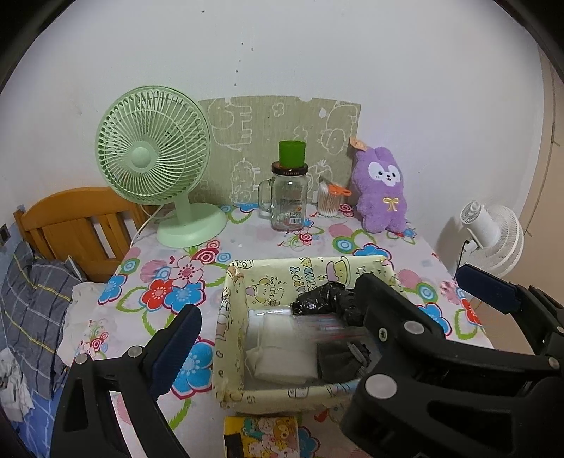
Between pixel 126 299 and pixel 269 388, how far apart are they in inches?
11.14

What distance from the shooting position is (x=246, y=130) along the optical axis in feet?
1.51

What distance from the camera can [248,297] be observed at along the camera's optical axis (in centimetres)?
27.2

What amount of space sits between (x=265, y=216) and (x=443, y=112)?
0.62 metres

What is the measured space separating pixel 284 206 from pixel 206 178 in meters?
0.24

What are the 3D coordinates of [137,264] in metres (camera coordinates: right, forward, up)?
(-0.300, 0.370, -0.038)

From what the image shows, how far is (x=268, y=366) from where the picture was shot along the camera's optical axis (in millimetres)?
208

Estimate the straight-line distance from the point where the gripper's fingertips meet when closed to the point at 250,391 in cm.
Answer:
7.6

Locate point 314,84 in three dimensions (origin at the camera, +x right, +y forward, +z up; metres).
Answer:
(0.070, 0.396, 0.375)

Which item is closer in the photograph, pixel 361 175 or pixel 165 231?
pixel 165 231

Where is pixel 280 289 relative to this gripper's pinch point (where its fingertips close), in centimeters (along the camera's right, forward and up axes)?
(-0.5, 13.4, -1.9)

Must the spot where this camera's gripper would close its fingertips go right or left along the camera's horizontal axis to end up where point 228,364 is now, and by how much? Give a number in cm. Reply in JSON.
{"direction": "left", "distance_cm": 4.7}

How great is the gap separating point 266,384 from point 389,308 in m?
0.20

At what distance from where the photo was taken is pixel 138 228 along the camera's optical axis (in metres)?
0.54

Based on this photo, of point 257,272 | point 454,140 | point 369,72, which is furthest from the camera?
point 454,140

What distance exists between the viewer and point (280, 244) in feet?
1.42

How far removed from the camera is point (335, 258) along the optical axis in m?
0.25

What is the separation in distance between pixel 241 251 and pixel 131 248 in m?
0.27

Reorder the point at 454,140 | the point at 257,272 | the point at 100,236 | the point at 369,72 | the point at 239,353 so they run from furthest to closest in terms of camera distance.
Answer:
the point at 100,236
the point at 454,140
the point at 369,72
the point at 257,272
the point at 239,353

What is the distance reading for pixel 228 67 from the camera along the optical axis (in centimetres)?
35.4

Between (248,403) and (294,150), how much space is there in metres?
0.39

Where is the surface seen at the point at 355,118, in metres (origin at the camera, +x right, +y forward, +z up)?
(0.177, 0.451, 0.317)

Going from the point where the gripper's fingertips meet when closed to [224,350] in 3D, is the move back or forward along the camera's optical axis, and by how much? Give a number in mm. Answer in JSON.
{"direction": "forward", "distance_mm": 31}

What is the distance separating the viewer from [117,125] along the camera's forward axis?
21.5 cm

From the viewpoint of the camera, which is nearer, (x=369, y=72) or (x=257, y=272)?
(x=257, y=272)

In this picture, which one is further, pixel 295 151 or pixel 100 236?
pixel 100 236

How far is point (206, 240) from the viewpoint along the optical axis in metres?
0.44
